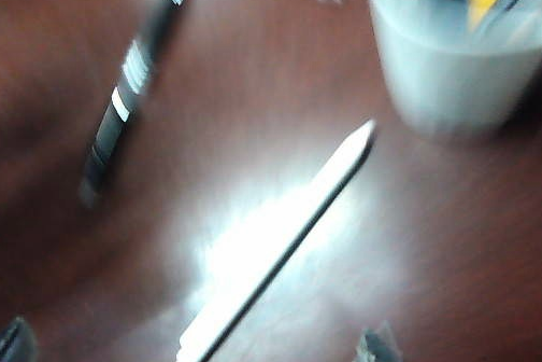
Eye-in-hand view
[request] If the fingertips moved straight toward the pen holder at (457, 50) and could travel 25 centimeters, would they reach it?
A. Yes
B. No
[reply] A
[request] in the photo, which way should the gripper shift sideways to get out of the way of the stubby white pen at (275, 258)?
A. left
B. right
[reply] A
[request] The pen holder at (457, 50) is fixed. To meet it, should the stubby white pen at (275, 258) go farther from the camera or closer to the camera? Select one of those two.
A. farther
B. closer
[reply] B
